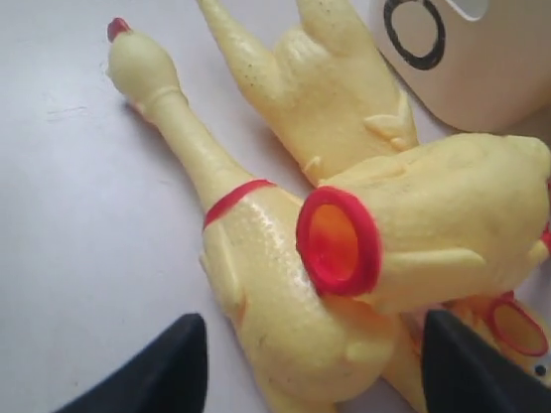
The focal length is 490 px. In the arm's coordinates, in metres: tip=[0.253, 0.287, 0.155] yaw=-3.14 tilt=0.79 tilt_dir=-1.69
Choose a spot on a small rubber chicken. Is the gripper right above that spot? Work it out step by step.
Small rubber chicken: at (325, 90)
Spot straight below the gripper: (274, 393)
Gap right in the picture ≈ 0.022 m
Gap up in the picture ≈ 0.179 m
Picture right, in the arm's axes = (cos(yaw), sin(yaw)) = (cos(-3.14), sin(-3.14)) = (-1.000, -0.002)
Picture up, in the arm's axes = (-sin(yaw), cos(yaw)) = (0.002, -1.000)
Move = gap right * picture right + gap up * picture up = 0.022 * (-1.000, -0.002) + 0.179 * (0.002, -1.000) = (-0.022, -0.179) m
Target = tip + move = (0.253, 0.287) + (-0.022, -0.179) = (0.231, 0.108) m
Distance to move = sqrt((-0.022)^2 + (-0.179)^2) = 0.180 m
Lined up (within 0.02 m)? 0.180 >= 0.02, so no
